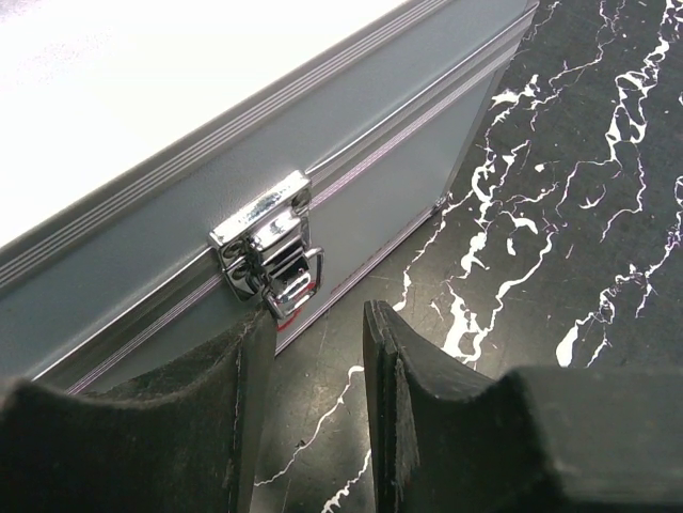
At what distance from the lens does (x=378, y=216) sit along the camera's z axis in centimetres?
18.0

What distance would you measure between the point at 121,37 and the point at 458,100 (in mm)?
117

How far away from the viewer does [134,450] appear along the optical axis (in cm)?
4.8

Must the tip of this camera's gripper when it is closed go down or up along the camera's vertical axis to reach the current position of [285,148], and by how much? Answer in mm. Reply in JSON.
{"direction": "up", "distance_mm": 42}

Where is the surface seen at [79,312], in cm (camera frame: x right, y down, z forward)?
(-5.1, 1.0, 8.1)

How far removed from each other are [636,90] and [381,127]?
0.30m

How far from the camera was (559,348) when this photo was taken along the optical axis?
22.3 centimetres

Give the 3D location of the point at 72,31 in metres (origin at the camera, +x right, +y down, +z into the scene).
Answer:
(-0.052, -0.044, 0.079)

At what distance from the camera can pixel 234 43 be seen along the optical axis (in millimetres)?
82

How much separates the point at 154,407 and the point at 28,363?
5.2 centimetres

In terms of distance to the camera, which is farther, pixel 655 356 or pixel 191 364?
pixel 655 356

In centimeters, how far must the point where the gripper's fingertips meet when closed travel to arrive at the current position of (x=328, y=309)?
7.7

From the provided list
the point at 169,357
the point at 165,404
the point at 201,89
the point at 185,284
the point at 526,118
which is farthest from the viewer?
the point at 526,118

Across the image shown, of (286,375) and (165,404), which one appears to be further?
(286,375)

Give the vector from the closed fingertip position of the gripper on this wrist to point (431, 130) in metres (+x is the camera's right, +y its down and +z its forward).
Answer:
(0.042, -0.065, 0.008)

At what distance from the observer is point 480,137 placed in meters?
0.29

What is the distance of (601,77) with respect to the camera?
321mm

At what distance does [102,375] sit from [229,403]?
1.65 inches

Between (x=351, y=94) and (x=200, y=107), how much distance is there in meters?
0.04

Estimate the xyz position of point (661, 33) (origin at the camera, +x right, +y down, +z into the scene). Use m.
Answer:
(0.267, -0.190, 0.349)

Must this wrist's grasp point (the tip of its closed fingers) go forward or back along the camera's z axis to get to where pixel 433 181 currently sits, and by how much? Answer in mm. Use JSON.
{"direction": "forward", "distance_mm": 57}

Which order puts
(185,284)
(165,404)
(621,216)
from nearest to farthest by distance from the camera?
(165,404) < (185,284) < (621,216)

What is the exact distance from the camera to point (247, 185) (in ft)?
0.31

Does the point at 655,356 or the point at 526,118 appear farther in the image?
the point at 526,118

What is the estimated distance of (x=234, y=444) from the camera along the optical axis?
8.2 centimetres

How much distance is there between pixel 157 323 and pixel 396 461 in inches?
2.52

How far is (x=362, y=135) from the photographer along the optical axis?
0.388 feet
